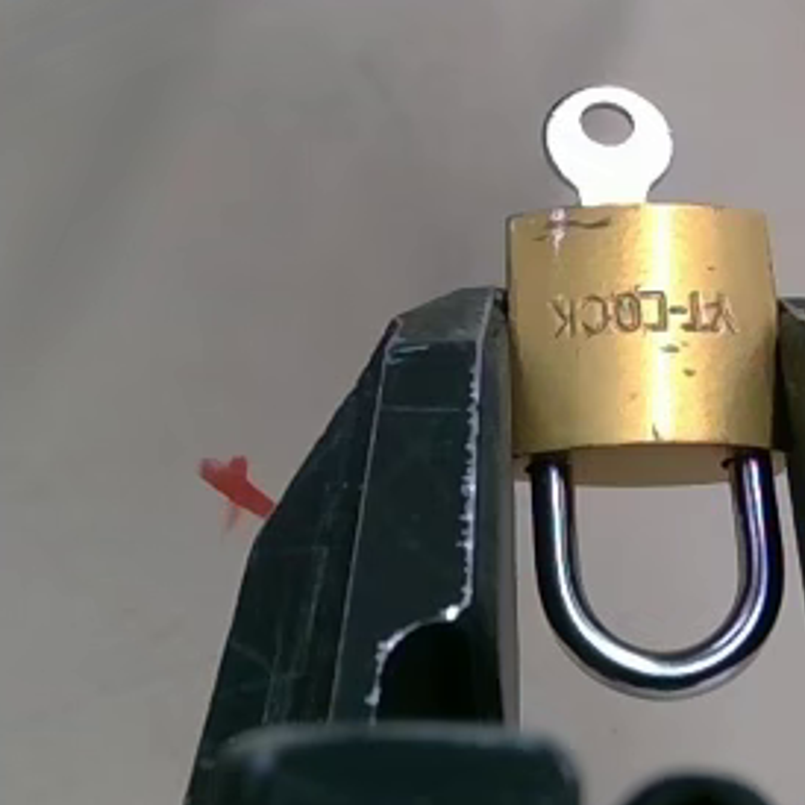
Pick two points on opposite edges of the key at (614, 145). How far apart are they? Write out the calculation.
Actual size ≈ 1.2 cm
Edges: (544, 145), (671, 145)
Size in the image = 671 − 544 = 127 px
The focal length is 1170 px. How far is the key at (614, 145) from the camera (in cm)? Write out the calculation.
Distance from the camera = focal length × actual size ÷ size in the image = 1170 × 1.2 ÷ 127 = 11.1 cm
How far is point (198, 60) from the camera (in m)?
0.23
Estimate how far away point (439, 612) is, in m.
0.06
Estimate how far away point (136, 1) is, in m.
0.23
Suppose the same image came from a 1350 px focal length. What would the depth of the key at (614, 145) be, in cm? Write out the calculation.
Distance from the camera = focal length × actual size ÷ size in the image = 1350 × 1.2 ÷ 127 = 12.8 cm
